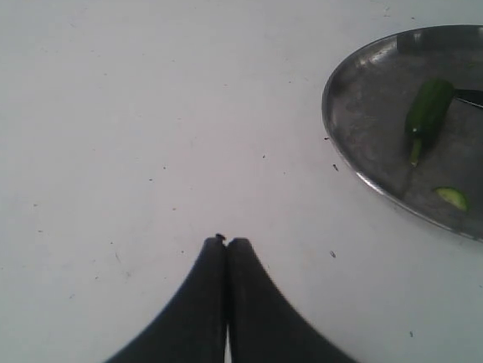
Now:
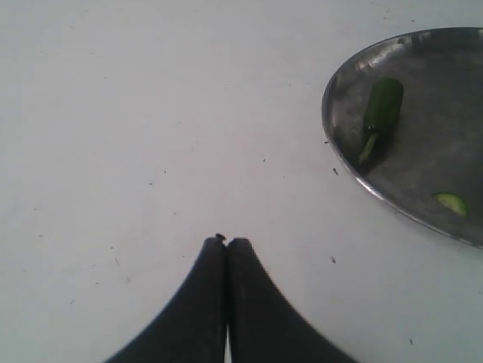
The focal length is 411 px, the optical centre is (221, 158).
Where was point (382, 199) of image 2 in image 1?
[382, 194]
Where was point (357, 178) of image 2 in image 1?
[358, 174]
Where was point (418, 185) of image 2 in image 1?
[419, 181]
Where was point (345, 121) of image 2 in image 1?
[345, 117]
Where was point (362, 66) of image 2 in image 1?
[362, 63]
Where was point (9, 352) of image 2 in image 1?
[8, 347]
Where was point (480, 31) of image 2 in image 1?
[480, 29]
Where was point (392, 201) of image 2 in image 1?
[392, 196]
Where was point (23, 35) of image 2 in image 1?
[22, 33]
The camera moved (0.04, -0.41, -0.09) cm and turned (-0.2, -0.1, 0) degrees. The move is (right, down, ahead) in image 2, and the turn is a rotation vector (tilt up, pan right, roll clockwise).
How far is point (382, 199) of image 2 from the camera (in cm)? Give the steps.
Match in image 1: (382, 194)
Lens distortion: small
Corrected for the turn = (382, 194) rotated by (0.2, 0.1, 0) degrees = (383, 193)
Disparity in y = 193 − 199 = -6 px, too small to triangulate
Depth by eye ≈ 27.2 cm
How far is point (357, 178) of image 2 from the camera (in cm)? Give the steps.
Match in image 1: (358, 174)
Lens distortion: small
Corrected for the turn = (358, 174) rotated by (0.2, 0.1, 0) degrees = (359, 173)
Disparity in y = 173 − 178 = -5 px, too small to triangulate
Depth by eye ≈ 28.7 cm
